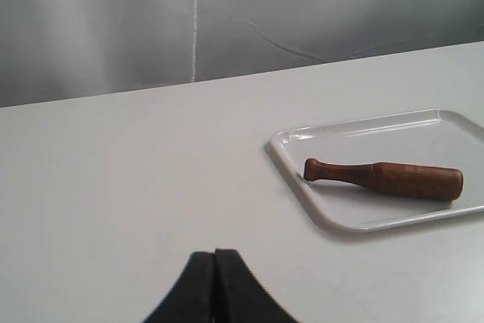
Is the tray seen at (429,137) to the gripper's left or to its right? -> I'm going with right.
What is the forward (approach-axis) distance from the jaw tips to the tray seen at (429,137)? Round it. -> Roughly 37cm.
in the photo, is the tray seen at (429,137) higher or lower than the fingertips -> The tray seen at (429,137) is higher in the photo.
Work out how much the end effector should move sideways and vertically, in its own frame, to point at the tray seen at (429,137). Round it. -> Go 25cm right and 4cm down.
